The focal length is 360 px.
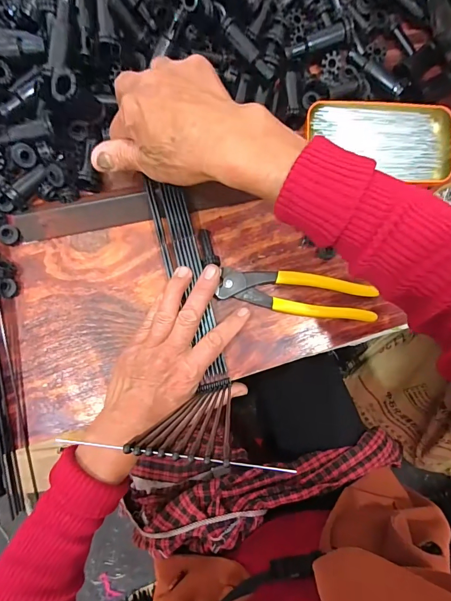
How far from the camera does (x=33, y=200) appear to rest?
382 millimetres

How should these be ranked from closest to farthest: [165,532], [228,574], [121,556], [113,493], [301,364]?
[113,493] → [228,574] → [165,532] → [301,364] → [121,556]

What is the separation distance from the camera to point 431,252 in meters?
0.22

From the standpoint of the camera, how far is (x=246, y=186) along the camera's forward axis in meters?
0.26

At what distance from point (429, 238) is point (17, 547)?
1.307 feet

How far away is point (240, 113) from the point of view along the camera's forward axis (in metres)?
0.26

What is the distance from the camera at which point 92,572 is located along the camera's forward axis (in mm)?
1009

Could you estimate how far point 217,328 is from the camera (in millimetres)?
345

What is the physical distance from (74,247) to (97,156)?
0.10 m

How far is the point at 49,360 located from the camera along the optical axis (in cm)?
36.3

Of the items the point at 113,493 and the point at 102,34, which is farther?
the point at 102,34

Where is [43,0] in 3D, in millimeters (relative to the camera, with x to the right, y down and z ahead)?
(-152, -245, 362)

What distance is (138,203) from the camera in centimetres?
37.8

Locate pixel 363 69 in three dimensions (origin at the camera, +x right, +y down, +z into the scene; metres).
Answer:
(0.138, -0.219, 0.394)

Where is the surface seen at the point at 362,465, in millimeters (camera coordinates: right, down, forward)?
(190, 231, 457)

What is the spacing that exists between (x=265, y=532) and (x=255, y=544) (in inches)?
0.77

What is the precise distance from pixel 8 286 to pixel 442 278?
37.1 centimetres

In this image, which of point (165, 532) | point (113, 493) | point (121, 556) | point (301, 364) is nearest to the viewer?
point (113, 493)

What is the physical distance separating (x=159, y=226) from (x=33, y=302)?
0.483ft

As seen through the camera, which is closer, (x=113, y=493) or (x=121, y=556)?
(x=113, y=493)

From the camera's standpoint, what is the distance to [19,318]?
0.37 meters

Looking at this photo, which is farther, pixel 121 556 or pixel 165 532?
pixel 121 556

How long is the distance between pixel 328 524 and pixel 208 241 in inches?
13.44
